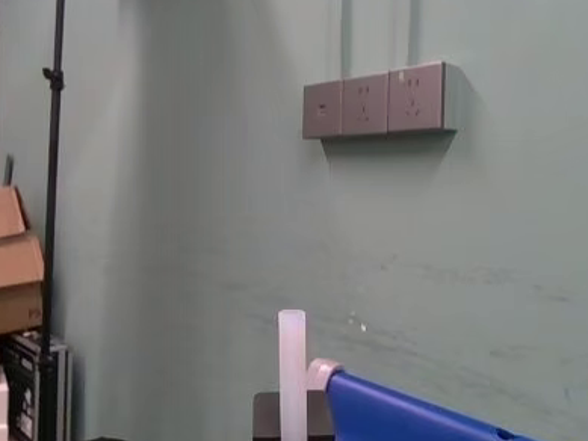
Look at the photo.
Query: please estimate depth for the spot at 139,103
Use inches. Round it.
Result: 56in
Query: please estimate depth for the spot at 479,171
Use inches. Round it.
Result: 30in
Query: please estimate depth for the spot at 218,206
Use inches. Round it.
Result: 47in
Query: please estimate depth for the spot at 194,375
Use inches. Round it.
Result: 50in
